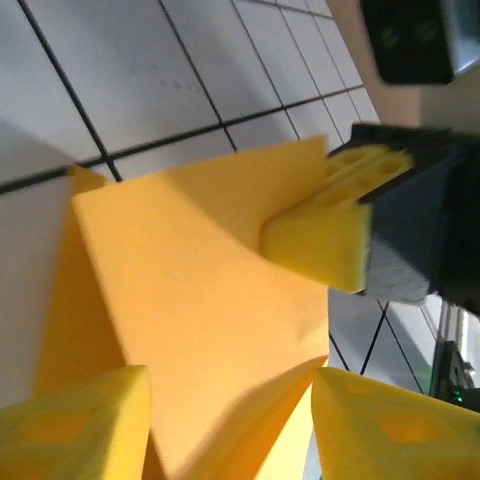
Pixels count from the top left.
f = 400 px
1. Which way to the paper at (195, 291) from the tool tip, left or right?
Left.
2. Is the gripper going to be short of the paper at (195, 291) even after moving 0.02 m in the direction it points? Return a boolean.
True
